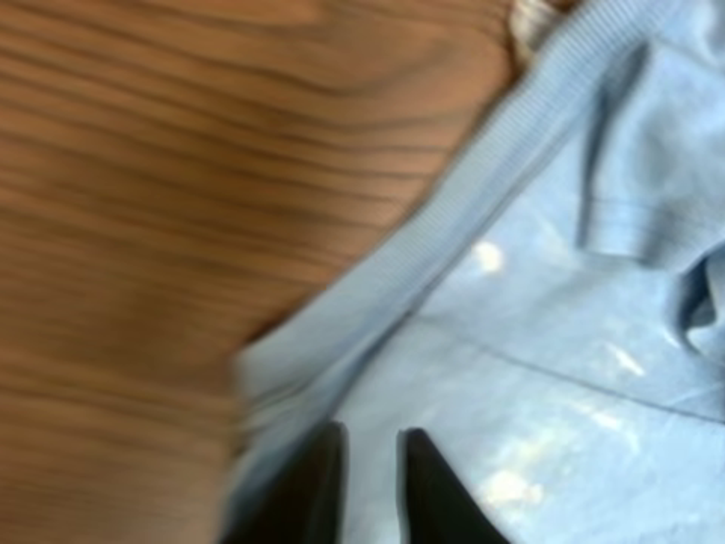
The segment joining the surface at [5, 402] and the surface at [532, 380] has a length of 16.3 centimetres.
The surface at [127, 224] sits 14.5 centimetres from the camera.
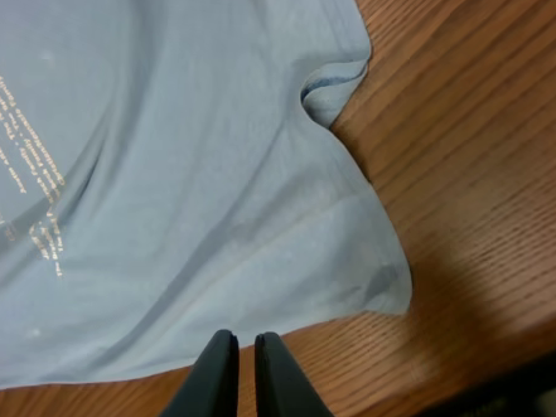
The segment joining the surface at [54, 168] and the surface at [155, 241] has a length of 8.9 centimetres.
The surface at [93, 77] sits 25.3 centimetres from the camera.
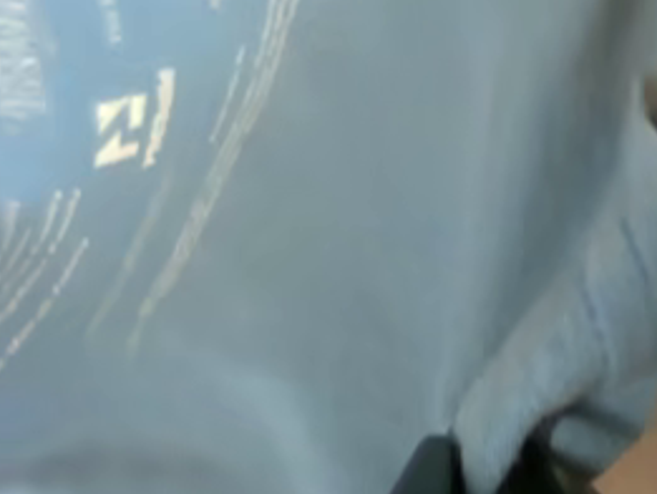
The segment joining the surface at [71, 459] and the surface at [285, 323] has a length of 15.9 centimetres.
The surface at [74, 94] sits 49.0 centimetres from the camera.
